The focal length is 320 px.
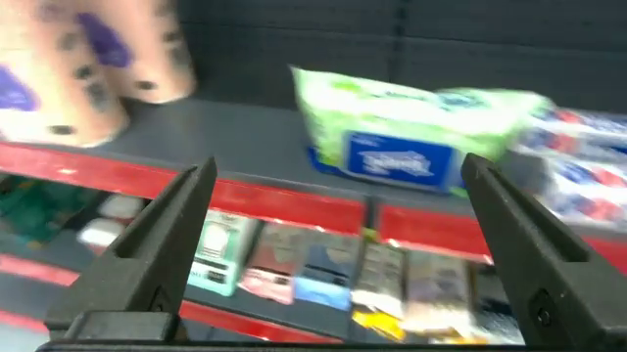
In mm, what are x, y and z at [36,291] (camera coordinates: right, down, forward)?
(-866, 372, 1053)

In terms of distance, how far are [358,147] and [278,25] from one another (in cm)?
32.6

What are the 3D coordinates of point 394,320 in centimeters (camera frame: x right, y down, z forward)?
(16.7, 27.5, 61.6)

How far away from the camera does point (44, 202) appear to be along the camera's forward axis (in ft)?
2.51

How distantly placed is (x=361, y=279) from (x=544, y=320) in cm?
60.1

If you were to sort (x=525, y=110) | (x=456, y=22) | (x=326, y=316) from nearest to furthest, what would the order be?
(x=525, y=110)
(x=456, y=22)
(x=326, y=316)

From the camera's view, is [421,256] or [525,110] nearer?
[525,110]

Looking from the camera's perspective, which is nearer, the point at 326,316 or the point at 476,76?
the point at 476,76

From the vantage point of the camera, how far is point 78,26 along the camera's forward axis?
0.33 m

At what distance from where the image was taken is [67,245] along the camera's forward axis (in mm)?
785

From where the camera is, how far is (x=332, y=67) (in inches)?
21.38

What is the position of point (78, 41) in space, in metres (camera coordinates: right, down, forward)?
(-0.228, -0.136, 0.327)

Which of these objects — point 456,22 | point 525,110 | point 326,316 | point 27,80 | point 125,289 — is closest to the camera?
point 125,289

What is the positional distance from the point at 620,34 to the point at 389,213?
0.40m

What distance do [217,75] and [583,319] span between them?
20.72 inches

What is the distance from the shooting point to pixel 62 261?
0.75 metres

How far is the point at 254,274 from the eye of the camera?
0.68 meters

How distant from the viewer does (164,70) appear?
0.43 meters

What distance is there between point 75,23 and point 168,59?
0.386ft

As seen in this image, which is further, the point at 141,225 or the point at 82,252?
the point at 82,252

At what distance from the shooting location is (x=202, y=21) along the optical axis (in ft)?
1.75

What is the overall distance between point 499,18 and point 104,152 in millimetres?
536

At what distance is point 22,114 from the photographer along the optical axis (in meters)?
0.37
